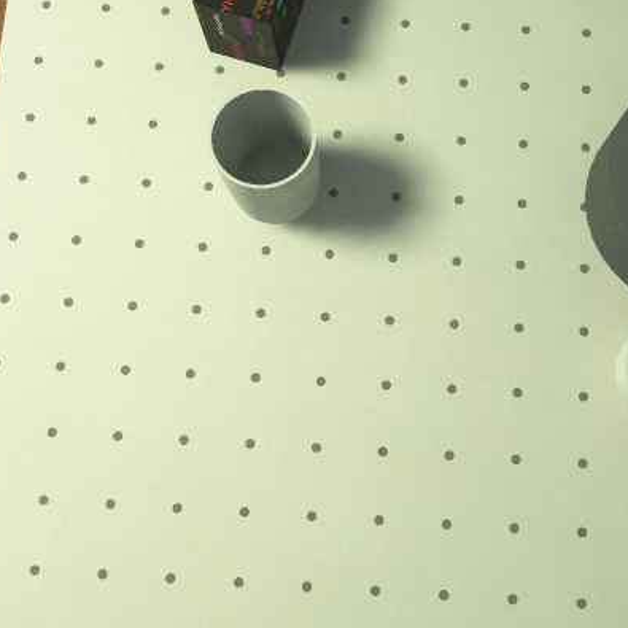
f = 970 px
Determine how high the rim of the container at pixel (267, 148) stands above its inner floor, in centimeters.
~6.4 centimetres
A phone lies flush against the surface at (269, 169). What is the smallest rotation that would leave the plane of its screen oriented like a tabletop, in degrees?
~0 deg
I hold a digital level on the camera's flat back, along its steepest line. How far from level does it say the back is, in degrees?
~11 deg
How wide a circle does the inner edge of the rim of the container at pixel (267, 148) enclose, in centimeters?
~4.6 centimetres
